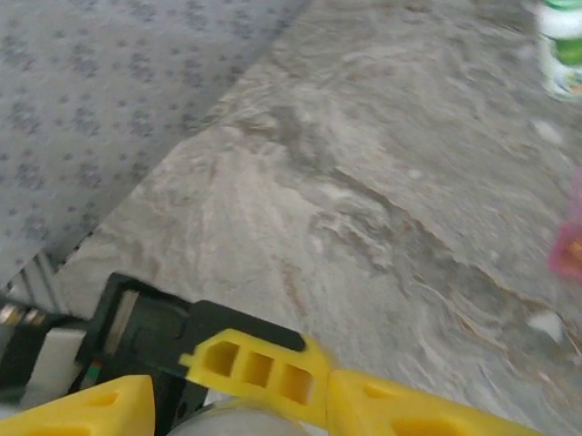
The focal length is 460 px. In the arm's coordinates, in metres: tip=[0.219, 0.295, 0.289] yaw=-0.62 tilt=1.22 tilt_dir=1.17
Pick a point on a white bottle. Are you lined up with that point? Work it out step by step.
White bottle: pixel (574, 13)
Where the gripper would land, going straight down: below the picture
Offset right in the picture ≈ 0.191 m
Offset up in the picture ≈ 0.304 m
Picture right, in the arm's axes = (cos(yaw), sin(yaw)) = (cos(-0.62), sin(-0.62)) = (0.814, -0.581)
Picture up, in the arm's axes = (-sin(yaw), cos(yaw)) = (0.581, 0.814)
Move = offset right × picture right + offset up × picture up = 0.191 × (0.814, -0.581) + 0.304 × (0.581, 0.814) = (0.332, 0.136) m
Goal = tip + move = (0.219, 0.295) + (0.332, 0.136) = (0.551, 0.431) m
Distance to move = √(0.332² + 0.136²) = 0.359 m
Lined up (within 0.02 m)? 0.359 ≥ 0.02, so no
